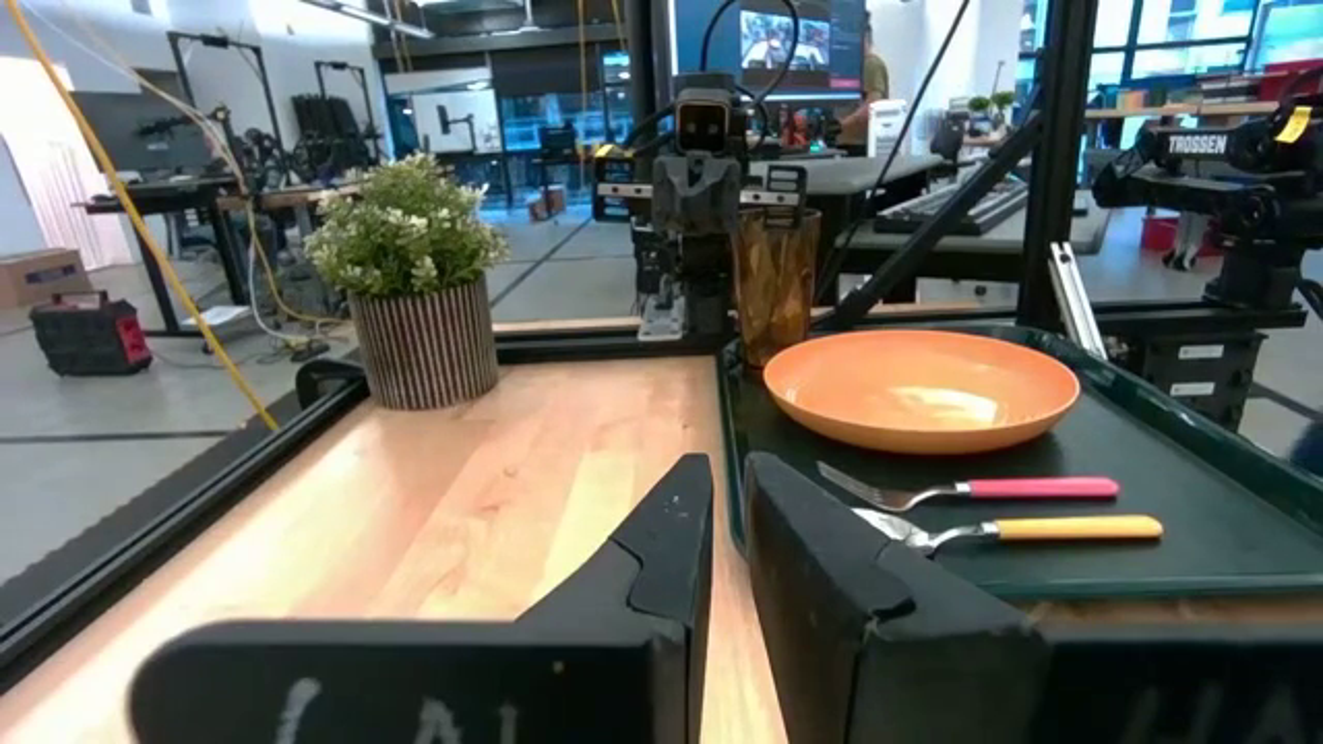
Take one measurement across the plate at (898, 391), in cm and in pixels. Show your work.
True size: about 23.0 cm
Edge pixels: (772, 392), (1078, 392)
Size in the image = 1078 - 772 = 306 px
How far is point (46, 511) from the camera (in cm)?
226.0
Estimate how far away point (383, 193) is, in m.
0.591
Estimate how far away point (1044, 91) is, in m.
0.661
